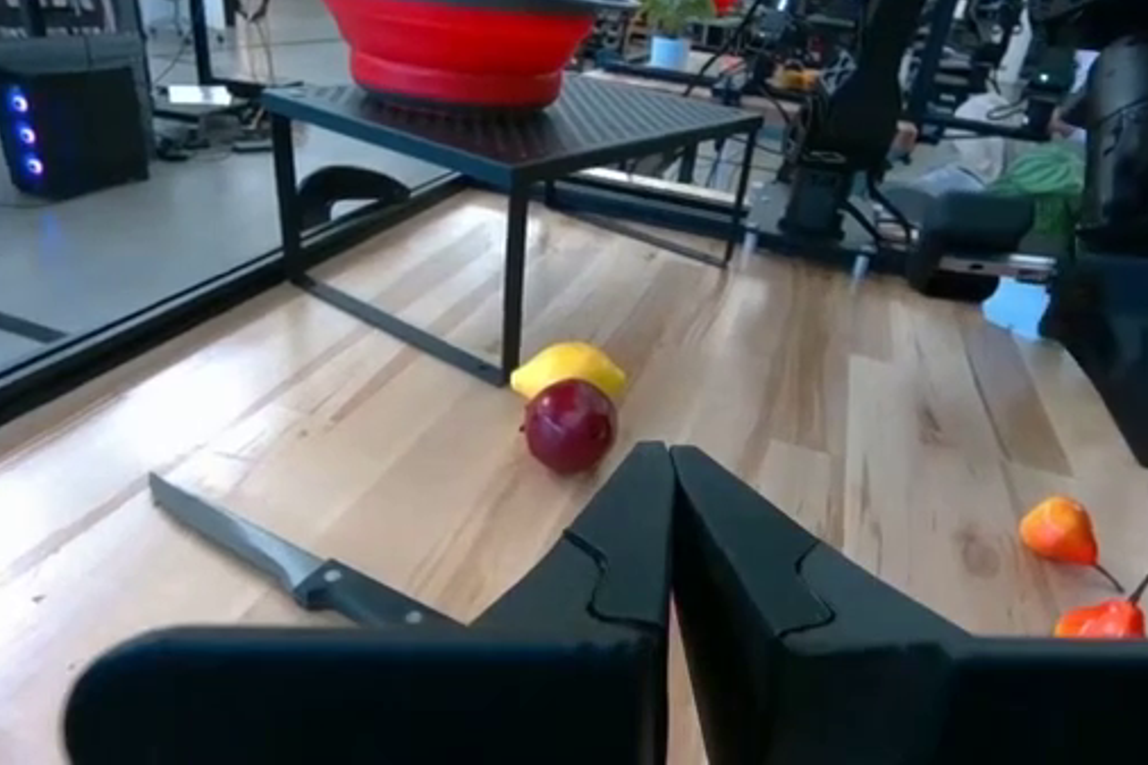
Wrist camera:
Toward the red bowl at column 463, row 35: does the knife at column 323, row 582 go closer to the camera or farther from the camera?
farther
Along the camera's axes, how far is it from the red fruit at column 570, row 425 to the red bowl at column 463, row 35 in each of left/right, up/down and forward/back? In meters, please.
0.064 metres left; 0.220 metres up; 0.056 metres forward
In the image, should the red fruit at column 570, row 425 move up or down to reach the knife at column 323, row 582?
down
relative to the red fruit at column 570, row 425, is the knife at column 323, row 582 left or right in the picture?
left
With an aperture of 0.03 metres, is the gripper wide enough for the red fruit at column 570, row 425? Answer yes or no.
no
